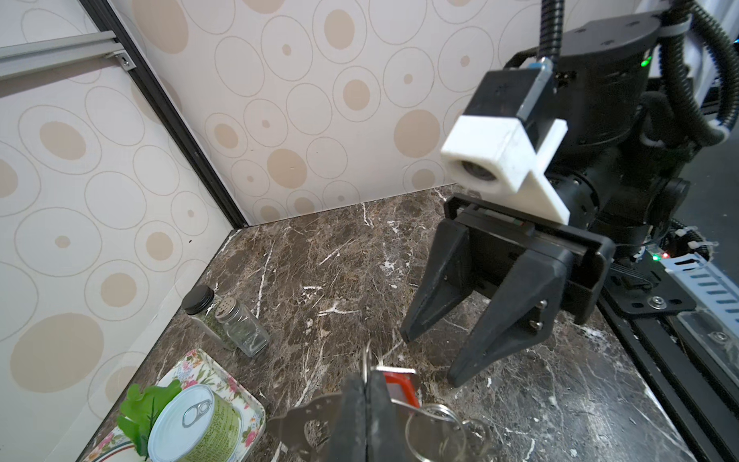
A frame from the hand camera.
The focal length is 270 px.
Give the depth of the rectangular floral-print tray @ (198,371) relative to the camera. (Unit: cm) 41.6 cm.
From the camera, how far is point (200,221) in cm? 67.9 cm.
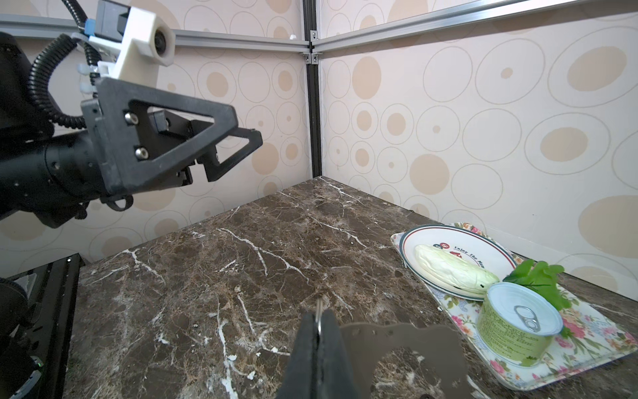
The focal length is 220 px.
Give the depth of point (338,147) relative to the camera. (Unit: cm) 82.2 cm.
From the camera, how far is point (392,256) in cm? 47.2 cm.
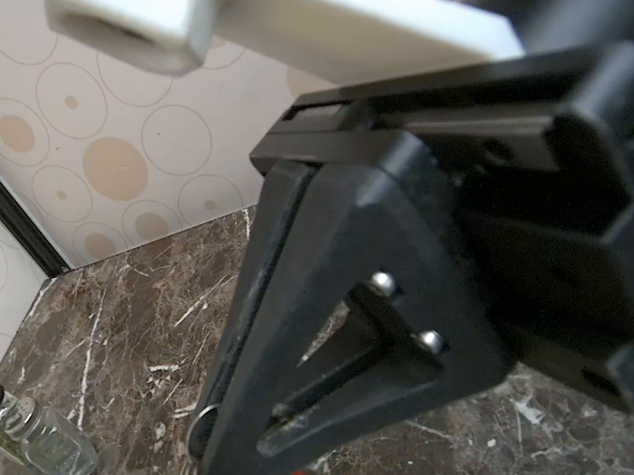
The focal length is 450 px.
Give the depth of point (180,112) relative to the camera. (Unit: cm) 60.2 cm.
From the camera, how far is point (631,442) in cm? 30.1 cm.
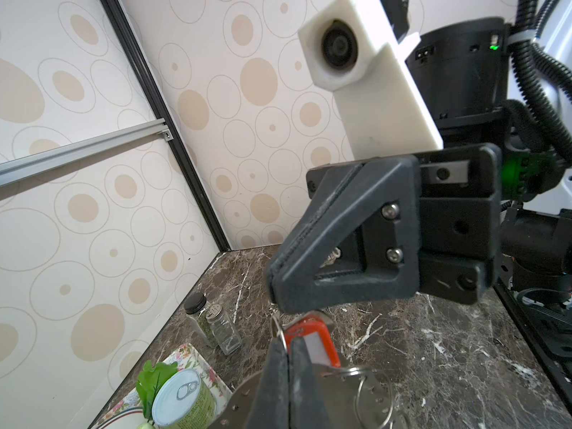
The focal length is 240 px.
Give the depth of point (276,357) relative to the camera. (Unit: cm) 8.0 cm.
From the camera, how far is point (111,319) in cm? 53.8 cm.
